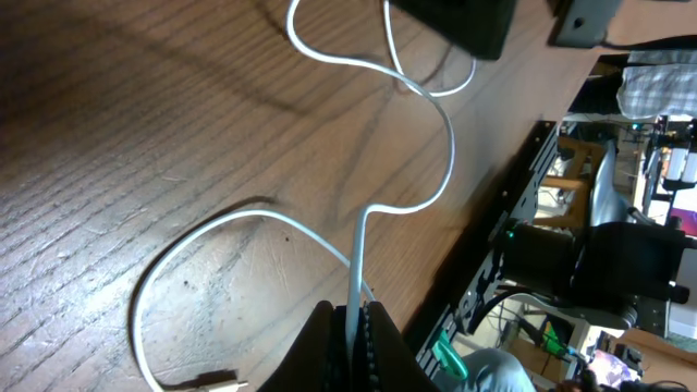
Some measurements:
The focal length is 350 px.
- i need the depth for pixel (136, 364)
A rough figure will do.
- 149 mm
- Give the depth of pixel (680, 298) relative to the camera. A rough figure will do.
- 259 mm
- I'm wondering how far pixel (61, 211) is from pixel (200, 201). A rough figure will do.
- 48 mm
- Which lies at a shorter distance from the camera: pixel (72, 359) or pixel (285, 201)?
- pixel (72, 359)
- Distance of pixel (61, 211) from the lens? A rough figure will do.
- 118 mm
